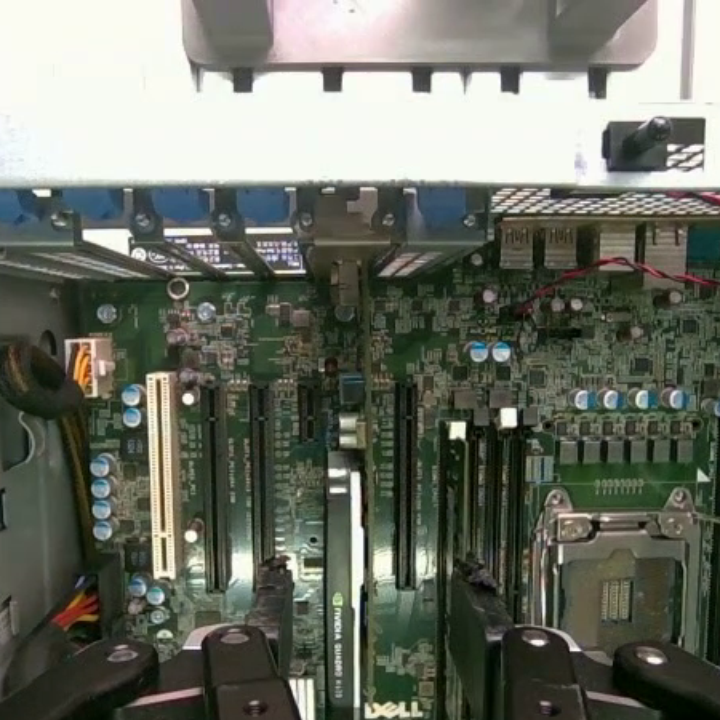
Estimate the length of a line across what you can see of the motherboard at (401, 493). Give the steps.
Physical size ≈ 27.2 cm
Edge pixels: (94, 513), (716, 474)
Size in pixels = √((716 - 94)² + (513 - 474)²) = 623 px
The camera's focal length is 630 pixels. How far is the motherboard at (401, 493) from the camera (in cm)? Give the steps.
Distance = focal length · physical size / size in pixels = 630 · 27.2 / 623 = 27.5 cm
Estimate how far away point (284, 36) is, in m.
0.271
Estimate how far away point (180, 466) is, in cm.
27.1
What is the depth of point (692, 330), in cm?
27.1
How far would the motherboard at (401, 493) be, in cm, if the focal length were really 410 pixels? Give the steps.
Distance = focal length · physical size / size in pixels = 410 · 27.2 / 623 = 17.9 cm
